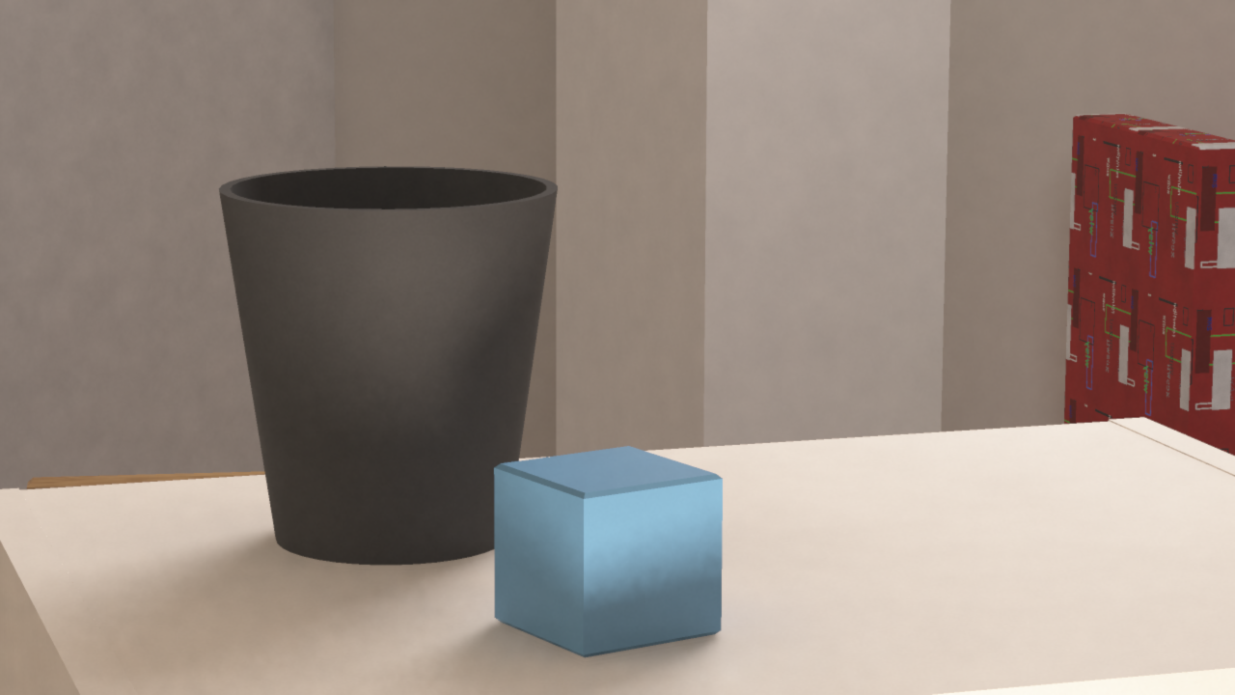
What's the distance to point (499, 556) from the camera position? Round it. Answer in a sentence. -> Point (499, 556) lies at roughly 80 cm from the camera.
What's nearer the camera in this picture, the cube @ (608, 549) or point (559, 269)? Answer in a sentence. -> Of the cube @ (608, 549) and point (559, 269), nearest the camera position is the cube @ (608, 549).
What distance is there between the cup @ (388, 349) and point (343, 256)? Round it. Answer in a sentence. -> In the real scene, the cup @ (388, 349) and point (343, 256) are separated by 3 cm, point to point.
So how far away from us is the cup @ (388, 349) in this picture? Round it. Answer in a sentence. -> The cup @ (388, 349) lies at roughly 84 cm from the camera.
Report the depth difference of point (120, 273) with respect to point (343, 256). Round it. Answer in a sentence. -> The front-to-back separation from point (343, 256) back to point (120, 273) is 384 cm.
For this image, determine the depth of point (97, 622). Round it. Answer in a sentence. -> Measured from the camera, point (97, 622) is 80 cm away.
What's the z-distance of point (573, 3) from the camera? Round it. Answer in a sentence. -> Point (573, 3) lies at roughly 379 cm from the camera.
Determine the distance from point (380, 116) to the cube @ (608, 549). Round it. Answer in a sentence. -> Measured point to point, point (380, 116) and the cube @ (608, 549) are 421 cm apart.
